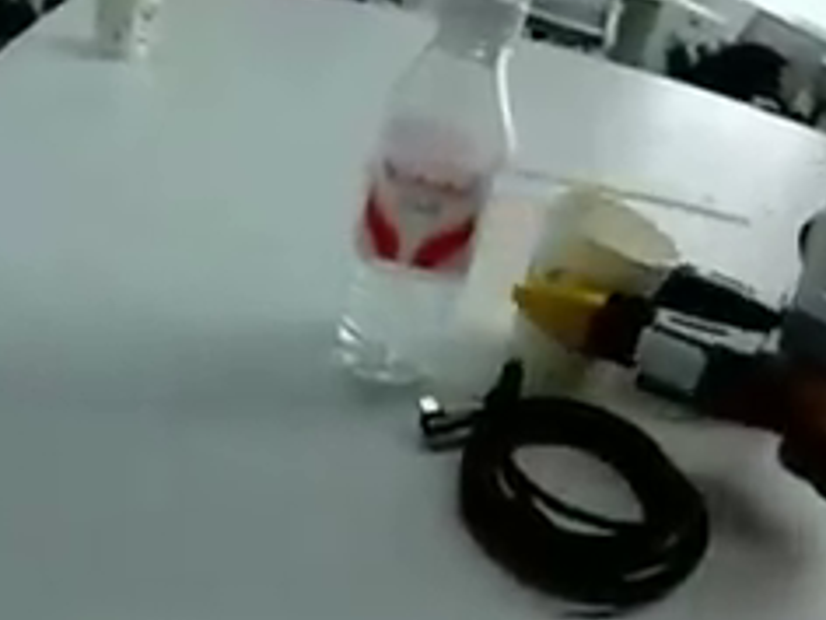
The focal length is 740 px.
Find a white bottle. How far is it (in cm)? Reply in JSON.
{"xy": [442, 145], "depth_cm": 27.5}
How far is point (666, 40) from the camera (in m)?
3.110
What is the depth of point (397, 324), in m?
0.321
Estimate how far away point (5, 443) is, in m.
0.232
